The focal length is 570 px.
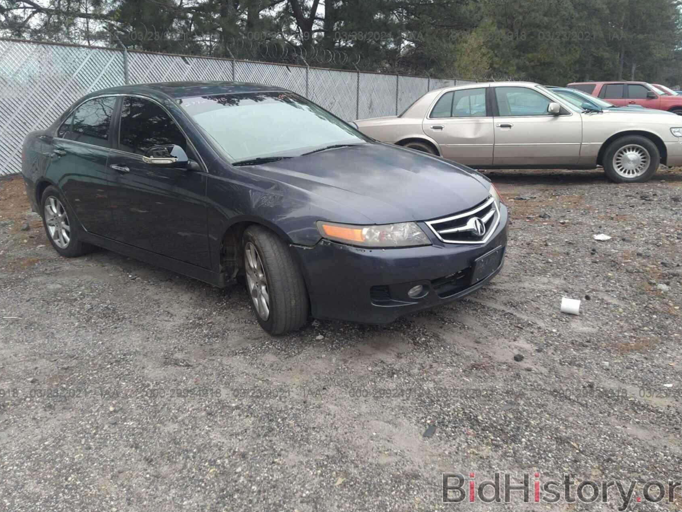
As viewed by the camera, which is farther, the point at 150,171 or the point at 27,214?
the point at 27,214

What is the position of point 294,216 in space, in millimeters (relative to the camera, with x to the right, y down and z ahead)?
(-269, -233, 3323)

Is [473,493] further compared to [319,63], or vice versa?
[319,63]

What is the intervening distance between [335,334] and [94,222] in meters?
2.51

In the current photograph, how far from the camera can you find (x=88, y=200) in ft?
15.9

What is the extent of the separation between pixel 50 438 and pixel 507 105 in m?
7.55

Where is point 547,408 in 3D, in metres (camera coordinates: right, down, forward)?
(1.02, 0.75, 2.84)

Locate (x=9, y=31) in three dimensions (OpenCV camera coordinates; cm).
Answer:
(-895, -606, 1533)

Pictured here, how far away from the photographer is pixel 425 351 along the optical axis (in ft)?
11.3

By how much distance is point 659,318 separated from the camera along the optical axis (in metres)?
3.84

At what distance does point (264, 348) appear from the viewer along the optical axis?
354cm

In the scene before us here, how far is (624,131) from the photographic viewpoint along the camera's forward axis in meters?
7.98

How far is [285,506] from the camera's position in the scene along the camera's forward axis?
225 cm

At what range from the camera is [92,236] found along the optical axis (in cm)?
499

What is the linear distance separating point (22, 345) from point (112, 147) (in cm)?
172

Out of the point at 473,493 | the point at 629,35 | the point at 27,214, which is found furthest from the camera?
the point at 629,35

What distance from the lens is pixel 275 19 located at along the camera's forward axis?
19.6 metres

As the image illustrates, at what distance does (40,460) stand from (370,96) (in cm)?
1701

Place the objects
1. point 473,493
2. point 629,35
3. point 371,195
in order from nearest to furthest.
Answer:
point 473,493 < point 371,195 < point 629,35

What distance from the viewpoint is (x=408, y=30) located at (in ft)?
74.6

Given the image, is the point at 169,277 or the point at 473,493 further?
the point at 169,277

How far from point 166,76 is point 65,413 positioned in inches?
399

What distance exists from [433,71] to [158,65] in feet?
51.2
